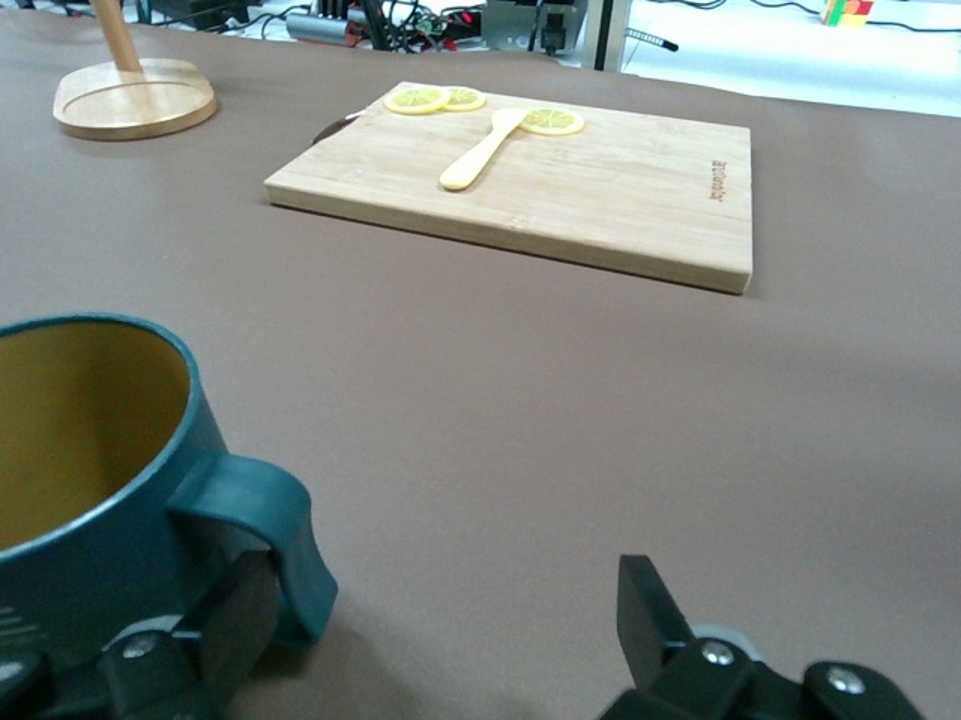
For 'the gripper does not have the handle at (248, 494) on its ___ side' to be accurate in the camera view, which word goes in the blank, right or left?
A. left
B. right
B
Viewed in portrait after a clockwise quarter-turn, does the dark teal handled cup lie toward the top or bottom?
A. bottom
B. top
B
Moving sideways at a steady speed, the dark teal handled cup would exit the picture quickest by heading which way, left or right?
A. right
B. left
B
